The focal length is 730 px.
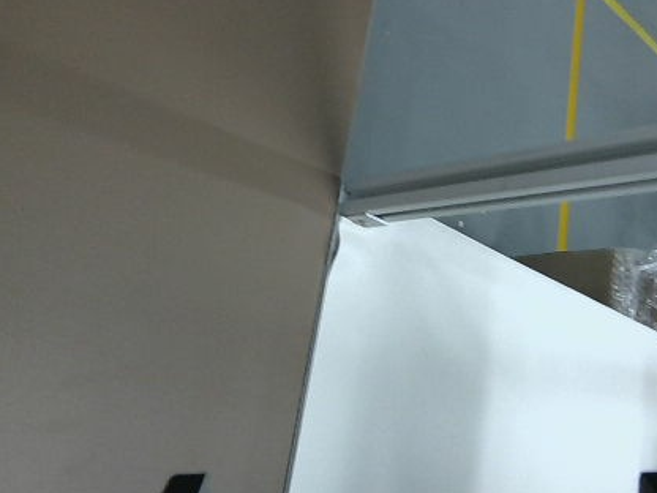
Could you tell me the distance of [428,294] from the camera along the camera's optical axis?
64.2cm

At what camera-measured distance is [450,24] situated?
1690mm

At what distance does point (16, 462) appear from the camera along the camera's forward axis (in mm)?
402

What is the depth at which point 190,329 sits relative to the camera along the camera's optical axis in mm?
476

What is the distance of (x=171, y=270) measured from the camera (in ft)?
1.540

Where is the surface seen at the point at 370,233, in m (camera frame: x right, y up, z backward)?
(0.034, 0.011, -0.589)

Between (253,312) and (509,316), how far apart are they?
1.049 ft

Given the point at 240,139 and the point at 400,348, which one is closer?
the point at 240,139

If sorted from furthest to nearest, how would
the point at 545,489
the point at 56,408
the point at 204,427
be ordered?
the point at 545,489, the point at 204,427, the point at 56,408

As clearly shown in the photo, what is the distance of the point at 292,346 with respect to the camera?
20.95 inches

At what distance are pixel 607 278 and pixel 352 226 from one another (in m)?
1.115

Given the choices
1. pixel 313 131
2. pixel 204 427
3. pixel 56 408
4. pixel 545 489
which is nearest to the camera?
pixel 56 408

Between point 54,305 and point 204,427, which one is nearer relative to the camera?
point 54,305

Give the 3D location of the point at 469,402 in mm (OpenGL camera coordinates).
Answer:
(131, -144, -677)

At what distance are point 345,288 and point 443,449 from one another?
18.6cm

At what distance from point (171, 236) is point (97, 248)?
0.162 ft

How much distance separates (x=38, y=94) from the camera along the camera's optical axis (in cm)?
42.1

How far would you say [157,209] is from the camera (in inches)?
18.30

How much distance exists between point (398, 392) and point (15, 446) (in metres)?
0.307

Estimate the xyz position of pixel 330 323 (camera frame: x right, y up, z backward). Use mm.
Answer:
(2, -58, -561)

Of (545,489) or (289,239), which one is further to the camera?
(545,489)

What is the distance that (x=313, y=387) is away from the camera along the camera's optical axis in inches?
21.51
